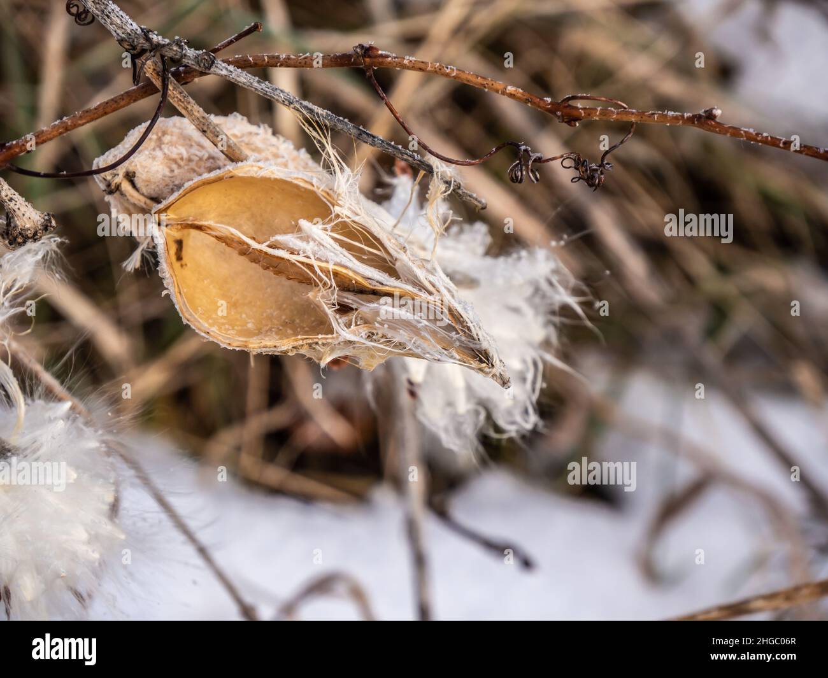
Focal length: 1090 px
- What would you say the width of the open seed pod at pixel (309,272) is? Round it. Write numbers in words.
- four centimetres
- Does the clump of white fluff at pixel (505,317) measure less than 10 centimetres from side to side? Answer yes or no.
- yes
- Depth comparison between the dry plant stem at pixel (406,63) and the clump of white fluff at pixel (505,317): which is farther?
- the clump of white fluff
